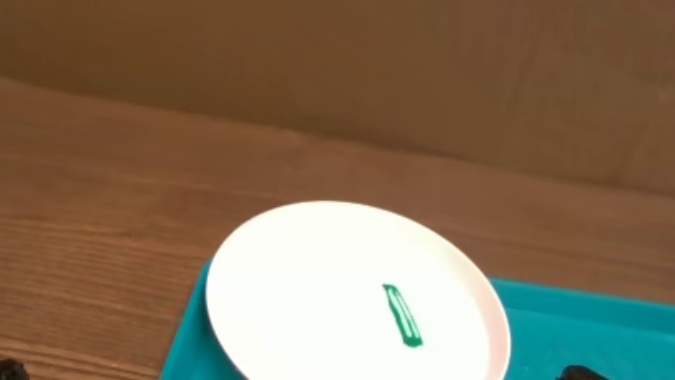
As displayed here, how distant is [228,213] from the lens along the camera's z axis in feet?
1.450

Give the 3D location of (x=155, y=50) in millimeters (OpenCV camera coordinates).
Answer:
(-214, -164, 613)

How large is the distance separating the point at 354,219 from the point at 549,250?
0.188 m

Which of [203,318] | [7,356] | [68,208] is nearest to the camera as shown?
[7,356]

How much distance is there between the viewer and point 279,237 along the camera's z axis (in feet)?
1.240

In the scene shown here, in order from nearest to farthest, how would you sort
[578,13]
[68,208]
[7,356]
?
[7,356] < [68,208] < [578,13]

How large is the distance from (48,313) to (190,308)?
0.284 feet

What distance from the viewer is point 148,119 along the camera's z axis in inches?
22.70

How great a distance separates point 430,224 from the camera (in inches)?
18.98

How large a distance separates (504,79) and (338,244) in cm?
30.4

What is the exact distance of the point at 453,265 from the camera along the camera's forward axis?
37.6 centimetres

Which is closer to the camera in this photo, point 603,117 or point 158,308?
point 158,308

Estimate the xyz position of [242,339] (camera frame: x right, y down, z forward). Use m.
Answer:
(-0.055, 0.086, 0.303)

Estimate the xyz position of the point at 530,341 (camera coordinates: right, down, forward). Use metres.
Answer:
(0.128, 0.101, 0.364)

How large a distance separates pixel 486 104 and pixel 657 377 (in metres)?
0.328

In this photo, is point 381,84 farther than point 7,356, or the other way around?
point 381,84

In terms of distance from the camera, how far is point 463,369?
1.050 feet

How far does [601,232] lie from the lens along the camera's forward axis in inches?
20.61

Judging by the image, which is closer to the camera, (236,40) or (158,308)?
(158,308)

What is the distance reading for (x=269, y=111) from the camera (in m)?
0.631

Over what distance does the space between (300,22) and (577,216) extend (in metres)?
0.344

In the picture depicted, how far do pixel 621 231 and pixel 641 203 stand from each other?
83 mm

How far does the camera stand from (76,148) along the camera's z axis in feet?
1.620
